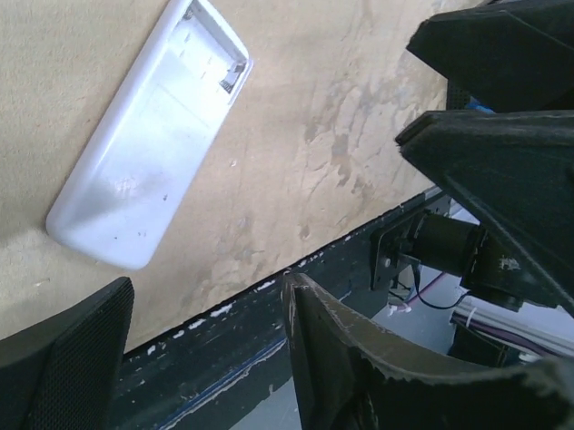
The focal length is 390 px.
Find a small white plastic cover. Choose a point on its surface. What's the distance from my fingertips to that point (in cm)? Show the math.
Where the fingertips would meet: pixel (212, 279), depth ≈ 14.8 cm
Small white plastic cover: pixel (124, 189), depth ≈ 17.7 cm
Forward = object depth - fingertip depth = 17.7 - 14.8 = 2.9 cm
Right of the fingertips ≈ -4.1 cm
Down from the fingertips ≈ -3.6 cm
Distance = √(forward² + right² + down²) = √(2.9² + (-4.1)² + (-3.6)²) = 6.2 cm
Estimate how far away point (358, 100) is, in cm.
32.4
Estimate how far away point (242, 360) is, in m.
0.300
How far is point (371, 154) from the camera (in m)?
0.364
